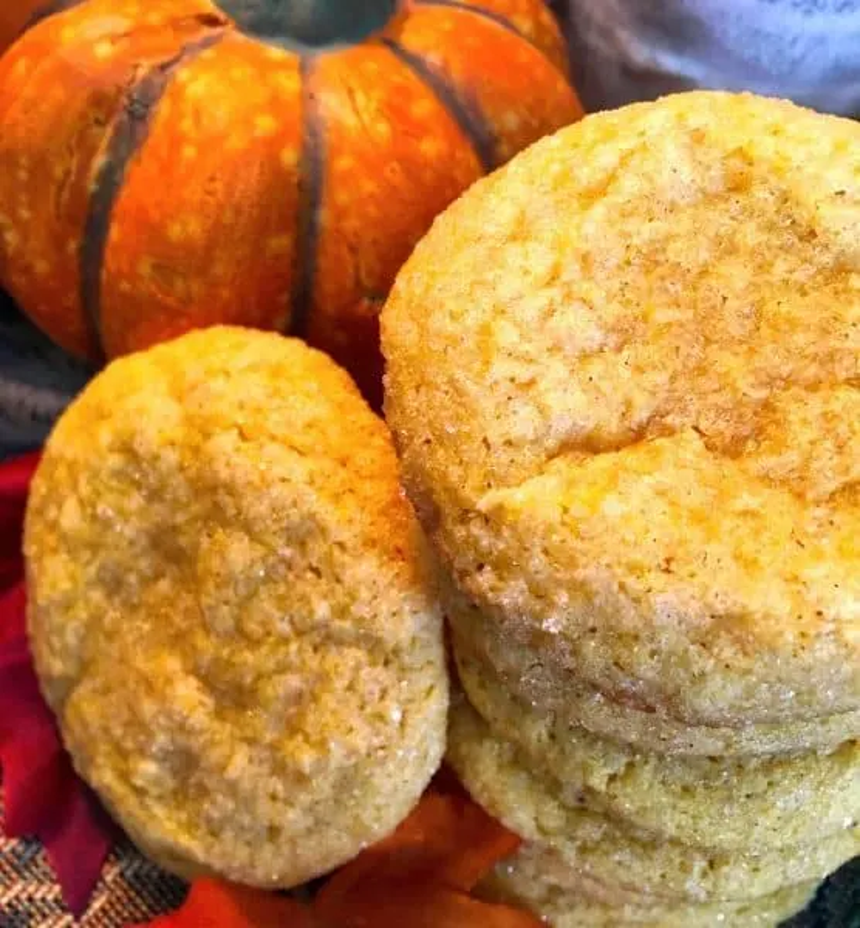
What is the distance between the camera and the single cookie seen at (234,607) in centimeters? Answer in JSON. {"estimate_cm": 24.3}
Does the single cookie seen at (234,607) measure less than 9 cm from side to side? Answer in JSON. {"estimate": true}
